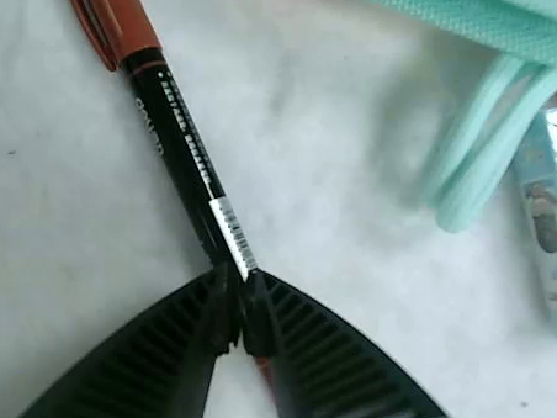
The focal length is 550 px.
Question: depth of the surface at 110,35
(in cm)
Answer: Approx. 13.6 centimeters

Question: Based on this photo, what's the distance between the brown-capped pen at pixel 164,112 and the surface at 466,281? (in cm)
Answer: Approx. 8.8 centimeters

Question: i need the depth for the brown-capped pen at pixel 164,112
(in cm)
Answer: Approx. 13.5 centimeters

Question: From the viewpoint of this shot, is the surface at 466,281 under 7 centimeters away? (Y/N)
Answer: N

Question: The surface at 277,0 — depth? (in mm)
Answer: Approx. 147 millimeters

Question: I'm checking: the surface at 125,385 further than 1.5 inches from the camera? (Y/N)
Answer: Y

